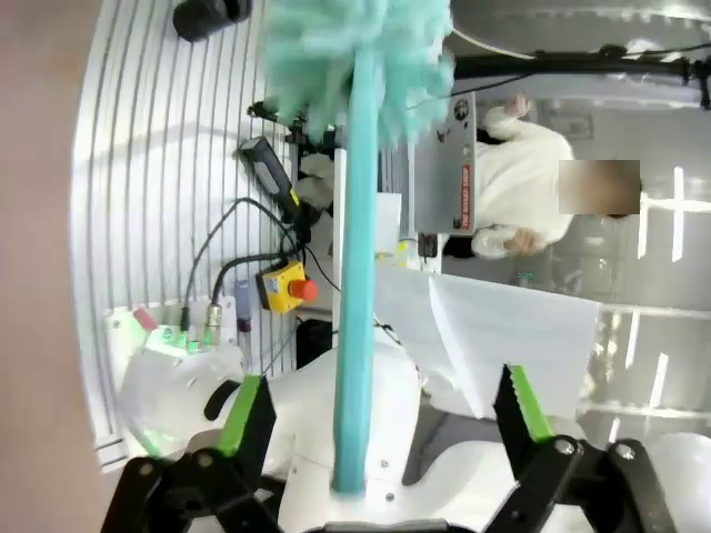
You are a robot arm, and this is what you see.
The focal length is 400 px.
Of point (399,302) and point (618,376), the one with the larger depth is point (618,376).
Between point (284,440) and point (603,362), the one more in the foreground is point (284,440).
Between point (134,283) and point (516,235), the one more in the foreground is point (134,283).
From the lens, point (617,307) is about 2.02 meters away.
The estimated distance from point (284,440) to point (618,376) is 2.38 meters.
